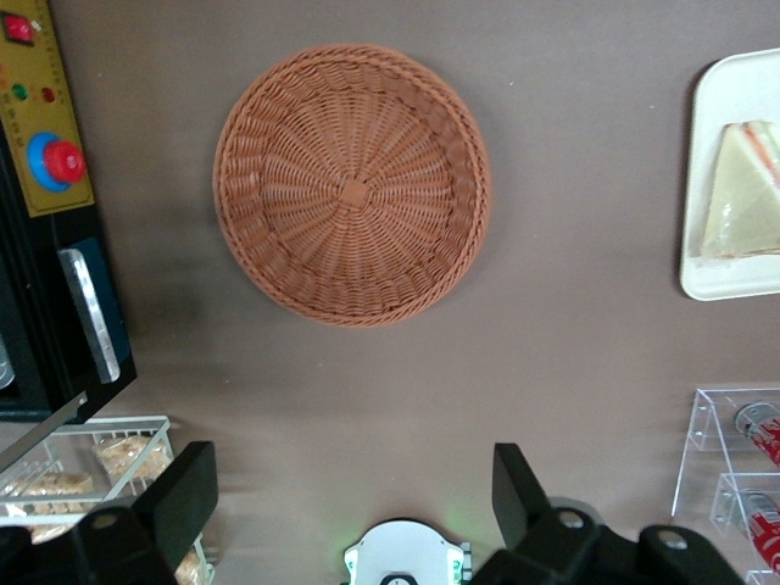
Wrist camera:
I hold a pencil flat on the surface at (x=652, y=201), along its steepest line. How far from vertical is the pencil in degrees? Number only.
90
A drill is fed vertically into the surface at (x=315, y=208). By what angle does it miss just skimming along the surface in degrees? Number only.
87
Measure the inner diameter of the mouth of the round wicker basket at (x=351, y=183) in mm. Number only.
274
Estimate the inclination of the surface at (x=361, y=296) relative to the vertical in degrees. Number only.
38
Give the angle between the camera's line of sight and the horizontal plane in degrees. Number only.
69
